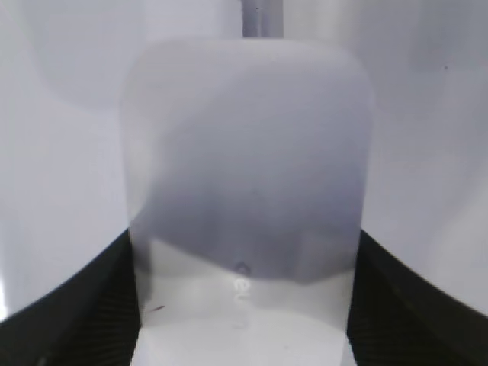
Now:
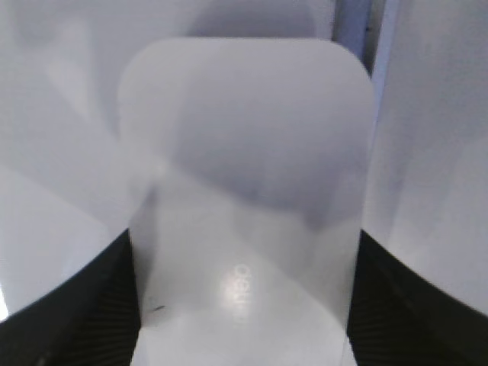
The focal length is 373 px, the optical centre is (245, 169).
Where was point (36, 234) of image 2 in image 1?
[108, 131]
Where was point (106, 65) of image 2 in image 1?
[147, 33]
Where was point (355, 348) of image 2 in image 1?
on the gripper
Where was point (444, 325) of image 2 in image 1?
on the gripper
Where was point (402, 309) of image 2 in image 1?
on the gripper
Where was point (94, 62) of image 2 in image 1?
[142, 33]
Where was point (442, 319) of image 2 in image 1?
on the gripper
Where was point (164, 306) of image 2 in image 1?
moved
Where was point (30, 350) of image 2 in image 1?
on the gripper
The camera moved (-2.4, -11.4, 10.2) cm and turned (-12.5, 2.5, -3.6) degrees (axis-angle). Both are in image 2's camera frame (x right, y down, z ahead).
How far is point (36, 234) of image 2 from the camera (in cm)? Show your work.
In image 1: (108, 131)
Lens distortion: small
With the camera's turn undone = (108, 131) rotated by (12.5, -2.5, 3.6) degrees = (87, 34)
Shift in y = 34 − 234 = -200 px
Pixels from centre = 34 − 169 = -135 px
Depth = (focal length × move down − pixels from centre × move ahead) ÷ shift = (373 × (-11.4) − (-135) × 10.2) ÷ (-200) = (-4252.2 − (-1377)) ÷ (-200) = -2875.2 ÷ (-200) = 14.4 cm
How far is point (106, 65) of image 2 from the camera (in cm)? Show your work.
In image 1: (147, 33)
Lens distortion: small
With the camera's turn undone = (147, 33) rotated by (12.5, -2.5, 3.6) degrees = (129, -79)
Shift in y = -79 − 65 = -144 px
Pixels from centre = -79 − 169 = -248 px
Depth = (focal length × move down − pixels from centre × move ahead) ÷ shift = (373 × (-11.4) − (-248) × 10.2) ÷ (-144) = (-4252.2 − (-2529.6)) ÷ (-144) = -1722.6 ÷ (-144) = 12.0 cm
